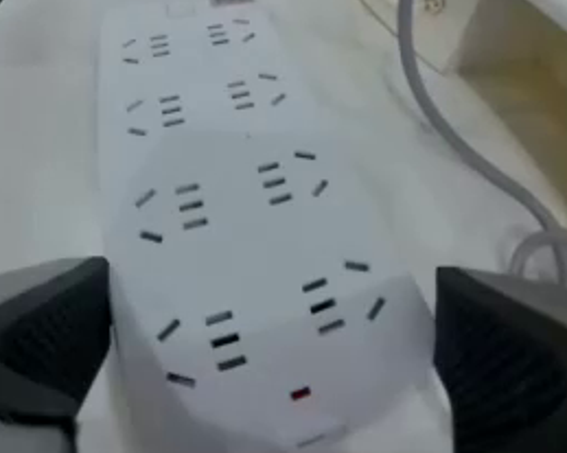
### If I drew a straight line from the white power strip near [224, 198] to the spot at [132, 320], how long would it be, in centimetres? Digits only.
4.6

### Estimate the camera's range to the spot at [307, 29]. Measure in centimetres. Digits only.
19.0

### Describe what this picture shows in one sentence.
A white power strip with two columns of sockets lies between the two black jaws of a gripper, with a grey cable to the right.

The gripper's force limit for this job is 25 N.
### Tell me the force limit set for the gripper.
25 N

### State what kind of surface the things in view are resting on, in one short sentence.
They are resting on a pale, whitish surface.

### Estimate how far from the lens the white power strip near [224, 198] is. Measure in centimetres. Digits only.
10.7

